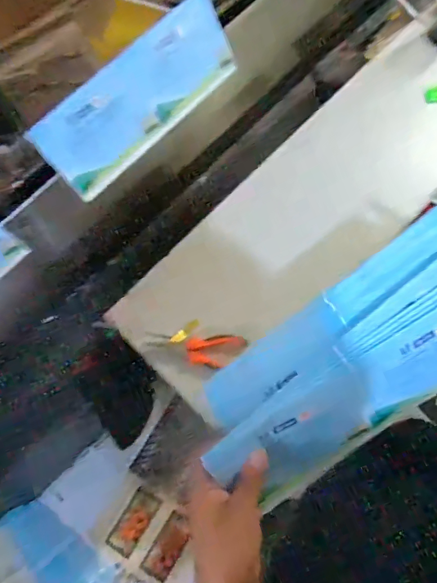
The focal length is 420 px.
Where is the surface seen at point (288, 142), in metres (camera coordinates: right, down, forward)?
(0.124, -0.259, 0.744)

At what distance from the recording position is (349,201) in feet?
2.46

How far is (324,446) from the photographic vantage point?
16.46 inches

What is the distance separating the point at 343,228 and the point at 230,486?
536 millimetres

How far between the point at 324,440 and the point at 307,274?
44.3 centimetres

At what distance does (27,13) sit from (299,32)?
0.57 m

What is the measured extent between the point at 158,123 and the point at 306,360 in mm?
409

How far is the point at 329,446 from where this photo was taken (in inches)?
16.48

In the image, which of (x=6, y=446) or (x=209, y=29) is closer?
(x=209, y=29)

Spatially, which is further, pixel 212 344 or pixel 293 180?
pixel 293 180

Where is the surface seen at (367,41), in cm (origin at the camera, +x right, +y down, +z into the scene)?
(30.8, -51.3, 87.3)

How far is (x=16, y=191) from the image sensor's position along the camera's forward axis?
572 millimetres

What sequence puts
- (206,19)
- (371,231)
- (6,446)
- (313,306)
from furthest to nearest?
(371,231) > (6,446) > (206,19) > (313,306)

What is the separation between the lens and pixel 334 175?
74.5cm

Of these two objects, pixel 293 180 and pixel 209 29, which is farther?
pixel 293 180

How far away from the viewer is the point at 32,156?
1.890 ft

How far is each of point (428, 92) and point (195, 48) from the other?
1.379ft

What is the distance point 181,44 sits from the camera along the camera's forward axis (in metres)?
0.59

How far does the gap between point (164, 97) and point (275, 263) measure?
1.180 feet

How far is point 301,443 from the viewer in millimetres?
411

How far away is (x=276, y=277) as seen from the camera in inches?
32.50

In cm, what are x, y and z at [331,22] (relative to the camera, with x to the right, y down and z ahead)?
(22.6, -53.3, 84.7)

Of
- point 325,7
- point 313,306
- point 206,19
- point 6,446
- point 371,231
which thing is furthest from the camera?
point 325,7
